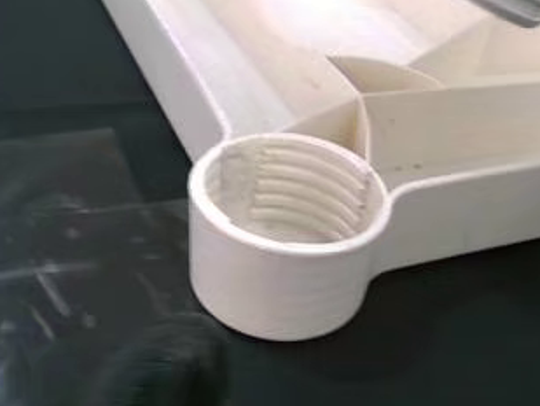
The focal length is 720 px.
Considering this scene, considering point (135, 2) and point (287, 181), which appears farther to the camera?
point (135, 2)

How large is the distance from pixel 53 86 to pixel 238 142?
0.117 meters

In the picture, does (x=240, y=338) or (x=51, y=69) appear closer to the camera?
(x=240, y=338)

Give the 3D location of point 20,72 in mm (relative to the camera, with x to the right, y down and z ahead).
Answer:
(-97, -50, 294)

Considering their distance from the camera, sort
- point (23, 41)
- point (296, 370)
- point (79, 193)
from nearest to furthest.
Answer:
point (296, 370) < point (79, 193) < point (23, 41)

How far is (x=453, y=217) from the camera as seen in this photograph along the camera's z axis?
220 millimetres

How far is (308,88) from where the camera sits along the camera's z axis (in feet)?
0.829

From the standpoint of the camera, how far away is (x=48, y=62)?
1.001 ft

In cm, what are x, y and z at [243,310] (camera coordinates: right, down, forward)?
(-0.7, 2.9, 19.1)

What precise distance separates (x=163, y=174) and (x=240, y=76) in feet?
0.195

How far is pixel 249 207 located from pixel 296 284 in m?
0.036

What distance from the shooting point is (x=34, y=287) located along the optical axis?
20.4cm

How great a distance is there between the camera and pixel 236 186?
20.8cm

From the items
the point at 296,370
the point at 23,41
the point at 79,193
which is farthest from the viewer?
the point at 23,41

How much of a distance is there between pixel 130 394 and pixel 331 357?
4.79 inches

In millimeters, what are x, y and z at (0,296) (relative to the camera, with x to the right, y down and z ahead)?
(-73, 26, 200)

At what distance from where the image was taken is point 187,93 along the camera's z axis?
247mm

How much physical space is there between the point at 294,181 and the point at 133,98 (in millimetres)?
106

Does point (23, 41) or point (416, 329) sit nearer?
point (416, 329)

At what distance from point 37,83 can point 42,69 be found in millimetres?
12

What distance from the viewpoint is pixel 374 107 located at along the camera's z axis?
23.2 cm

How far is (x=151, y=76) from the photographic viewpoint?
0.946ft

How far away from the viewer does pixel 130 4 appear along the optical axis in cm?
30.2
